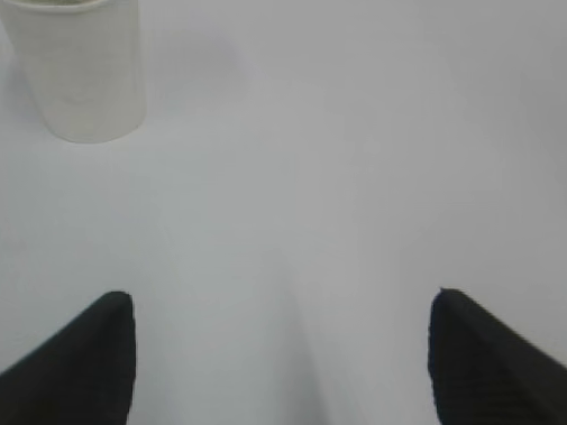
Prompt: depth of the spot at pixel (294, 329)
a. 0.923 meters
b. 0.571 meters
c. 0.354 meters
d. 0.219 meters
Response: d

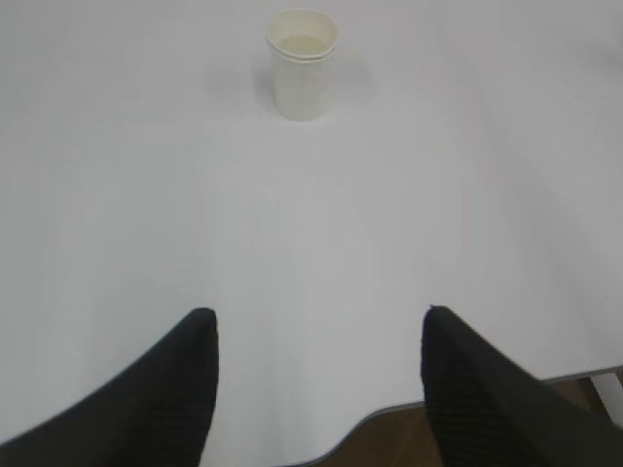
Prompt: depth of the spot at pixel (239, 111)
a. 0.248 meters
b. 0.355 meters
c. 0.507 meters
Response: c

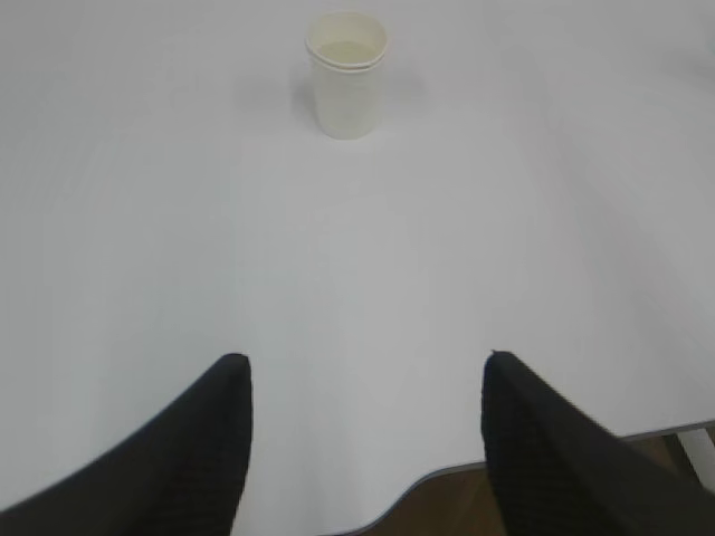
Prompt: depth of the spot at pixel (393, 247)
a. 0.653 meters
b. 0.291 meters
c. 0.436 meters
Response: c

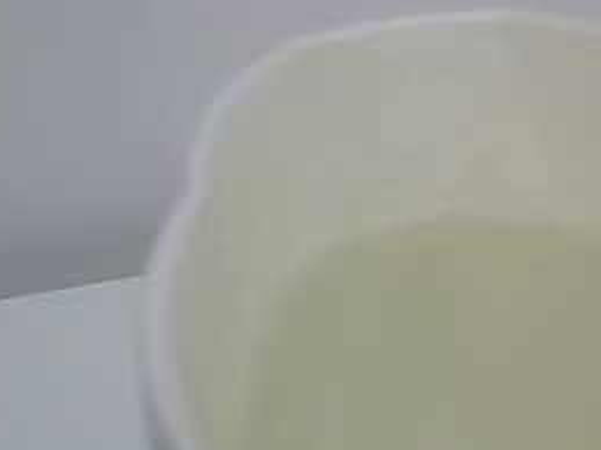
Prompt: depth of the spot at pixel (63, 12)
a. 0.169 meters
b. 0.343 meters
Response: b

